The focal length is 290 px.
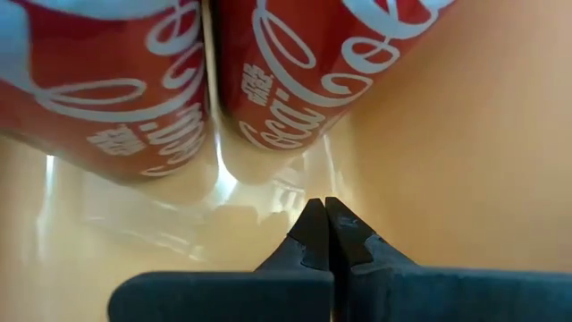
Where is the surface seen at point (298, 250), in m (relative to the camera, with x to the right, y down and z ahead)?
(0.002, 0.020, 0.066)

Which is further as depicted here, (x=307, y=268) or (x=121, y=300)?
(x=307, y=268)

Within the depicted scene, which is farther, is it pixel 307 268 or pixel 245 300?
pixel 307 268

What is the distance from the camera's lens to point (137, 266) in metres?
0.133

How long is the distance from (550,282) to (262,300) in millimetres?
34

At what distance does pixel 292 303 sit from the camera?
3.5 cm

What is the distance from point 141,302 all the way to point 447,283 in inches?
1.47

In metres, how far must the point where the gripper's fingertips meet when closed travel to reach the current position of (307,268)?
0.051

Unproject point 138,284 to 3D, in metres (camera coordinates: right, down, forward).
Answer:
(-0.018, 0.015, 0.035)

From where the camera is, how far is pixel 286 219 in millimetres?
156

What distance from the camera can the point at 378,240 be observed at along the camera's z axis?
0.072m

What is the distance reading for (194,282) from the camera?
35 millimetres

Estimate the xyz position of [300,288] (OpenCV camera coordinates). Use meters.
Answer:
(0.001, 0.015, 0.035)

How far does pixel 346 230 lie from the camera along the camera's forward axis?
0.253ft

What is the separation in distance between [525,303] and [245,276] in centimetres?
3.4

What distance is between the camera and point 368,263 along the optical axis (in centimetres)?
6.1

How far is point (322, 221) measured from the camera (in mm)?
85

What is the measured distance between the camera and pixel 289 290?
0.114 ft

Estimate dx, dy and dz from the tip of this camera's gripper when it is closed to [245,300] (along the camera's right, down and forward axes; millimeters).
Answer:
(-16, -2, -74)

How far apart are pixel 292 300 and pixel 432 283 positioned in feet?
0.056
